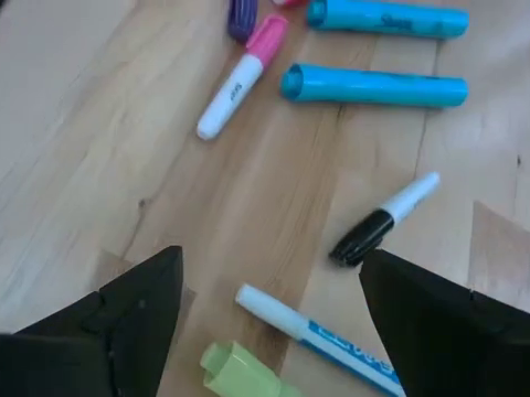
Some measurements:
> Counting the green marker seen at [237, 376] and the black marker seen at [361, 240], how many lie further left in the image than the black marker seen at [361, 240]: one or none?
One
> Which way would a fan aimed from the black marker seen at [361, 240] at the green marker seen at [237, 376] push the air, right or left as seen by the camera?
Left
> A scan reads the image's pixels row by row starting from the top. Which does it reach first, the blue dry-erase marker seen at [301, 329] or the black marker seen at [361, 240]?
The black marker
